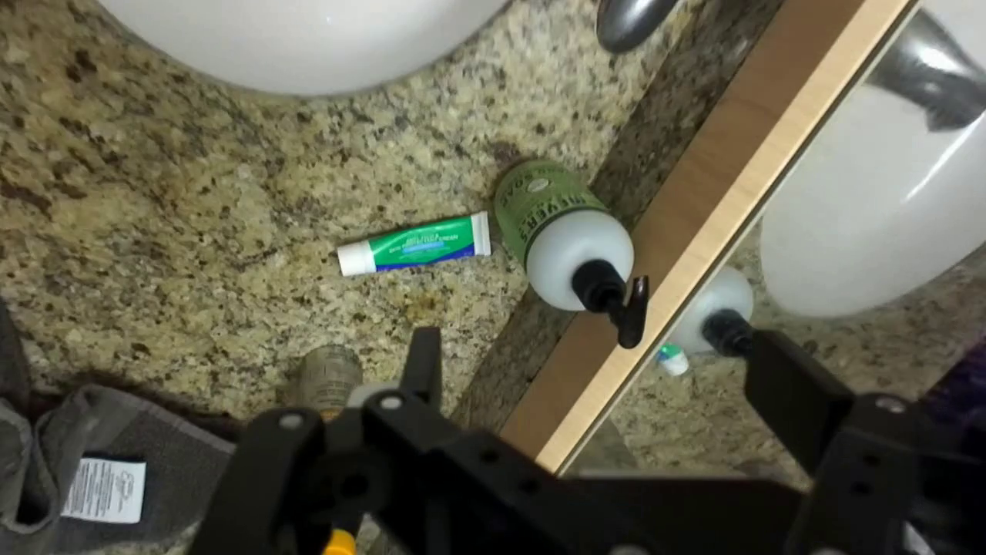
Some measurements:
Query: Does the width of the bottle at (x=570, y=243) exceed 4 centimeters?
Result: Yep.
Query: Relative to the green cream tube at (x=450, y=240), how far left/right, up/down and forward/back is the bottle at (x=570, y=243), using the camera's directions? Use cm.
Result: 7.7 right, then 1.0 down, then 11.2 back
